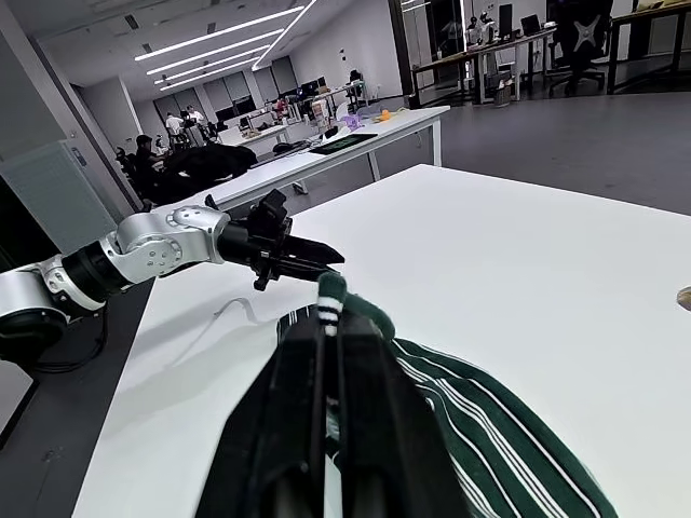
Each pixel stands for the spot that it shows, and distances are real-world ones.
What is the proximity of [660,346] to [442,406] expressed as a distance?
0.173 meters

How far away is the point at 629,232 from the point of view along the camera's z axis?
36.9 centimetres

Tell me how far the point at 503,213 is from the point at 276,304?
14.32 inches

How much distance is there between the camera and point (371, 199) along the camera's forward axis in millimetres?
717

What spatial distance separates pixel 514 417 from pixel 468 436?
3.7 centimetres

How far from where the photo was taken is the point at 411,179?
2.428 feet

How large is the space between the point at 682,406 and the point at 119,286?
50.3cm

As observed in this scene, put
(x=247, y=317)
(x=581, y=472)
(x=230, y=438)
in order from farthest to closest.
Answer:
(x=247, y=317), (x=581, y=472), (x=230, y=438)

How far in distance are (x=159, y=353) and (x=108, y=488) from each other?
0.175 metres

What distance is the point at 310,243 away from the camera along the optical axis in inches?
15.16

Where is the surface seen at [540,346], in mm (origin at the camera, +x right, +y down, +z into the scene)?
(169, 57, 282)

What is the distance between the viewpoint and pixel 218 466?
0.183ft

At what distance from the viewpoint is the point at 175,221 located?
0.372 meters

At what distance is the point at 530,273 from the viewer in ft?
1.204

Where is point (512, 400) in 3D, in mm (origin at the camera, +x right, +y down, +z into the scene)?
(127, 91, 246)

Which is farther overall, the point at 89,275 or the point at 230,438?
the point at 89,275

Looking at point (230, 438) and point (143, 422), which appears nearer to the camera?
point (230, 438)

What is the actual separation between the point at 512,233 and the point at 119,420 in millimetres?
525

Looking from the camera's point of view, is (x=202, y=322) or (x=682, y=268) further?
(x=202, y=322)

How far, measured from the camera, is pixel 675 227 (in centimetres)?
34.9

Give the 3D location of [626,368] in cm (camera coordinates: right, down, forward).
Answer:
(21.2, 6.6, 24.4)

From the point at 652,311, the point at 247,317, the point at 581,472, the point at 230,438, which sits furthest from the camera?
the point at 247,317

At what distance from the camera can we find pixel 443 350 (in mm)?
312
